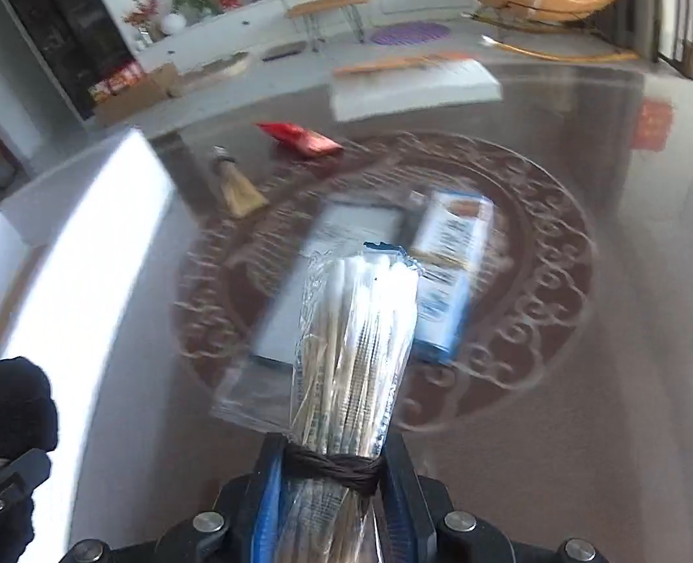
depth of the round table @ (652, 353)
=> 0.210 metres
What's the camera depth reading for point (350, 158)?
=> 0.412 metres
Not the pixel distance, the real one: how far is the round table @ (652, 353) from point (290, 208)?
=> 0.328 metres
What distance is point (222, 209) from the camera at?
=> 0.410 metres
please estimate depth for point (481, 70)
=> 0.454 metres
